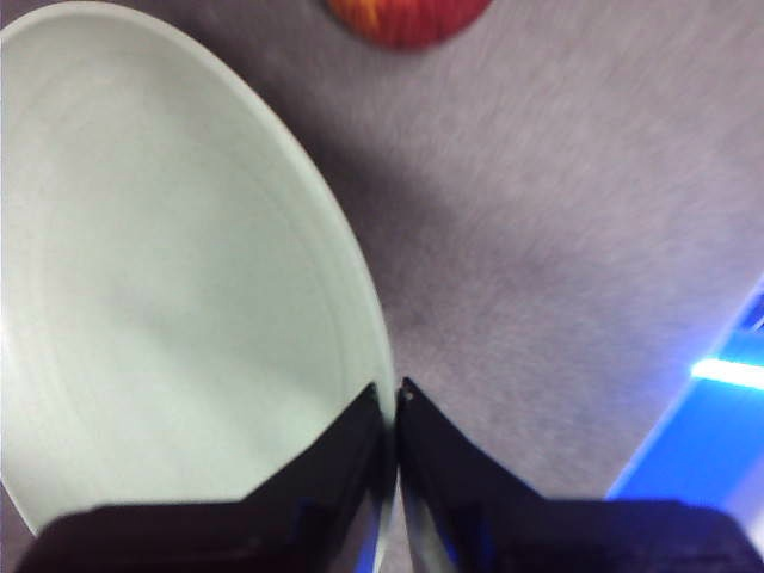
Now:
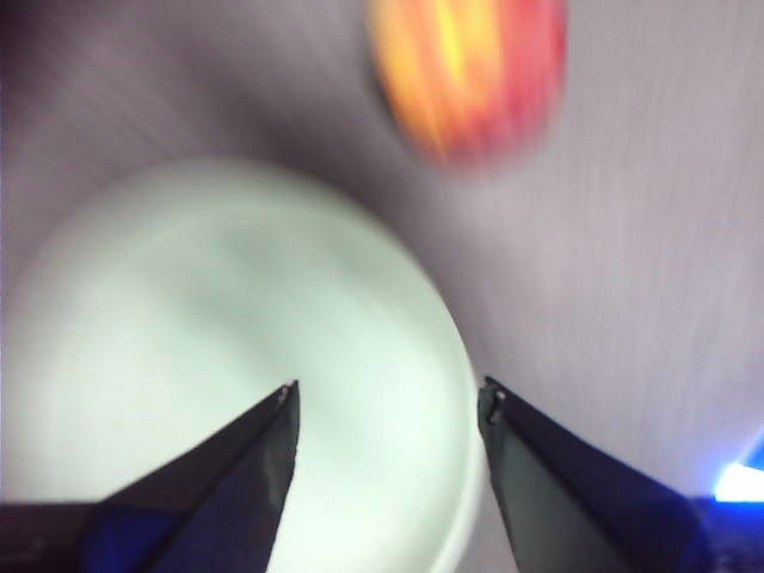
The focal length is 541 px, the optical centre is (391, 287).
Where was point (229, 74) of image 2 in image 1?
out of view
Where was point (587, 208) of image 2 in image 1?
[546, 58]
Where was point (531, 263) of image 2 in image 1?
[485, 131]
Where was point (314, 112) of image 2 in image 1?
out of view
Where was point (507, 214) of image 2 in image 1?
[454, 75]
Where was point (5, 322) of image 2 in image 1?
out of view
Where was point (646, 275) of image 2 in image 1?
[615, 131]
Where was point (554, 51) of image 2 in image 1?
out of view
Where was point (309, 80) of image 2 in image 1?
out of view
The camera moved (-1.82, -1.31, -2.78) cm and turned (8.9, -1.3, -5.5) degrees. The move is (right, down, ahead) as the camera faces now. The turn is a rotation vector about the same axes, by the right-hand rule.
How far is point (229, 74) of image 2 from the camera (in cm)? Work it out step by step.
In image 1: out of view, so can't triangulate
Depth ≈ 28.5 cm
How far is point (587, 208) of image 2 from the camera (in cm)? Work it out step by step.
In image 1: (546, 58)
Lens distortion: small
Without the rotation = (546, 58) rotated by (-8.9, 1.3, 5.5) degrees = (568, 166)
Shift in y = 166 - 208 = -42 px
Pixels from centre = 166 - 287 = -121 px
Depth = (focal length · move down - pixels from centre · move ahead) / shift = (541 · (-1.31) - (-121) · (-2.78)) / (-42) = (-708.71 - 336.38) / (-42) = -1045.09 / (-42) = 24.9 cm
